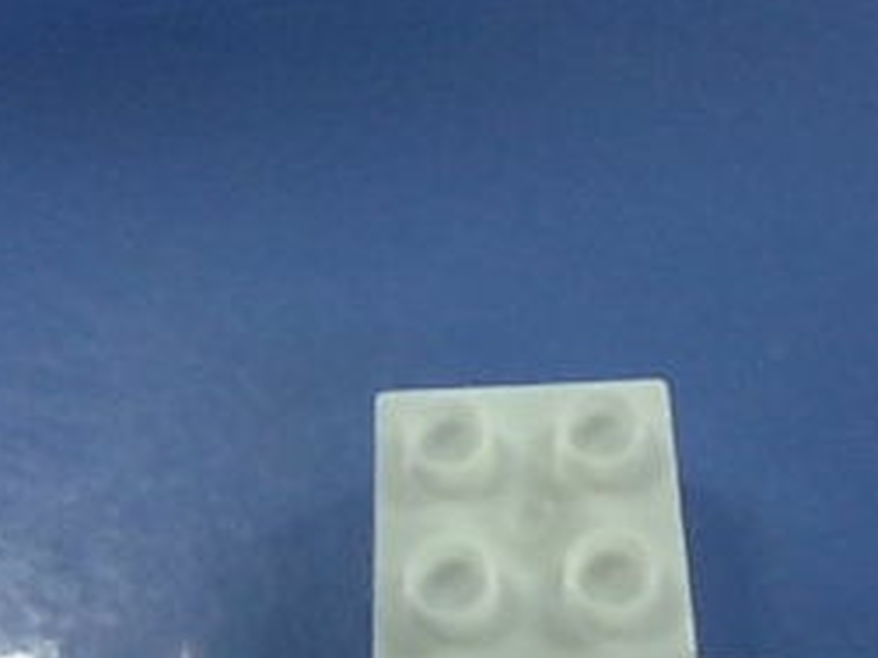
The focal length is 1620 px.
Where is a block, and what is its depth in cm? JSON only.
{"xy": [526, 502], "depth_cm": 16.8}
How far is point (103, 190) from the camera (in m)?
0.22
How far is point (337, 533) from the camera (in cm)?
18.8
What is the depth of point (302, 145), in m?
0.22
